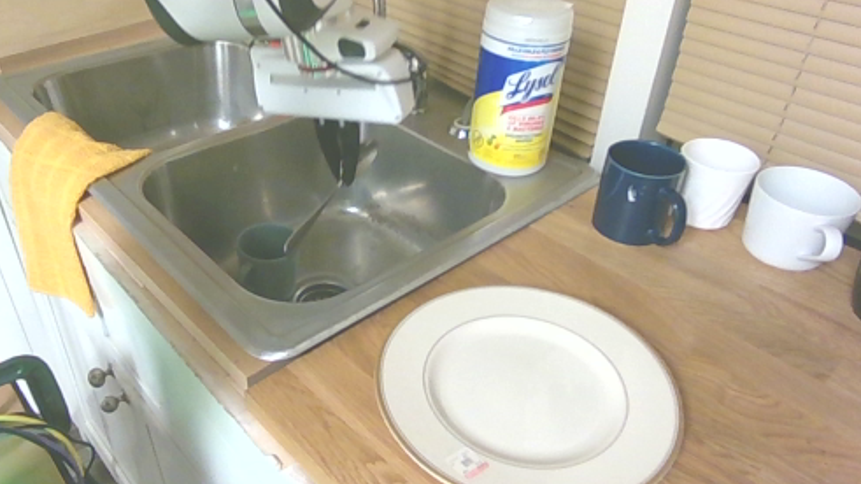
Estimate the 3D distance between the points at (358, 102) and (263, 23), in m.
0.169
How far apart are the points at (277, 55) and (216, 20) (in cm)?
15.5
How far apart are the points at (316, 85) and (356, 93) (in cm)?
5.4
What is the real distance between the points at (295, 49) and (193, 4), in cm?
13.2
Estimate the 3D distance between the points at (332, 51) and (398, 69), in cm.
7.4
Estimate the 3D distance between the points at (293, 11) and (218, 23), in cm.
7.8
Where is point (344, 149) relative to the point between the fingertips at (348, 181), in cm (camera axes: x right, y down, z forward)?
-0.4, -3.4, -4.2
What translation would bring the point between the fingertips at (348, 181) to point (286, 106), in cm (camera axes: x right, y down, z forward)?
-7.4, -8.6, -4.6
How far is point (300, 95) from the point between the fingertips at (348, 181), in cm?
12.8
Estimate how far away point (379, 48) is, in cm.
72.0
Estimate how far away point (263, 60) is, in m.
0.810
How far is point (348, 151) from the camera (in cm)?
83.5
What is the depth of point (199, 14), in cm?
65.4
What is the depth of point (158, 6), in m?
0.660
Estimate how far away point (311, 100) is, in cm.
80.9
